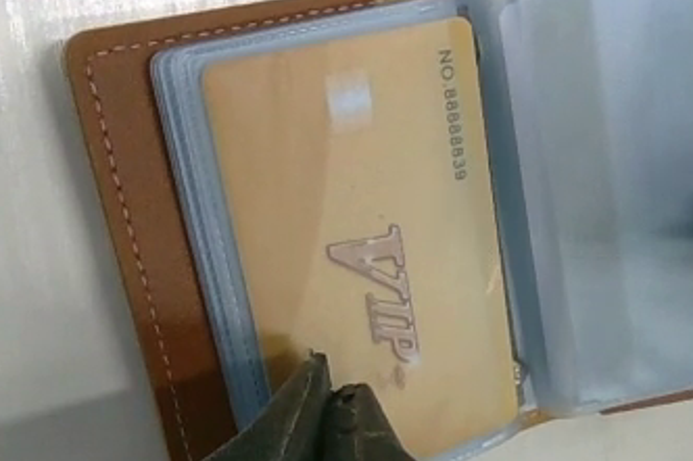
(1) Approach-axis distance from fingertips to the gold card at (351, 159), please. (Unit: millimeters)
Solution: 31
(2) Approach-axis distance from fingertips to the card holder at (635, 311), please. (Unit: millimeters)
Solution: 30
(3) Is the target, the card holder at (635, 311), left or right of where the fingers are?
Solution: right
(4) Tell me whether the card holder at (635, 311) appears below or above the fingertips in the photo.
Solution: above
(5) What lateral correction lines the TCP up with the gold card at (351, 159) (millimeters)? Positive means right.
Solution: +5
